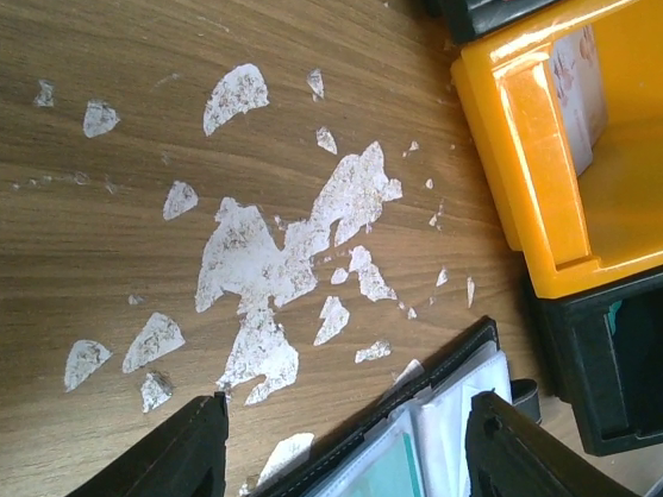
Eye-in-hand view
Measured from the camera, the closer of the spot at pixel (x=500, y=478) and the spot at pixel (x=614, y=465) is the spot at pixel (x=500, y=478).
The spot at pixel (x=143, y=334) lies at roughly 122 millimetres from the camera.
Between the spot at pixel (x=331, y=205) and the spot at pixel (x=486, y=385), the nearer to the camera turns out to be the spot at pixel (x=331, y=205).
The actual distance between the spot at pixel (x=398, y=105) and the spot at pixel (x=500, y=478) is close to 144 millimetres.
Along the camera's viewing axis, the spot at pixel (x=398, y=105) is 185 millimetres out.
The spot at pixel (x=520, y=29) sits 161 millimetres from the camera.
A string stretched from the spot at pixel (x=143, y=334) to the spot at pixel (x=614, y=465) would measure 415 millimetres.
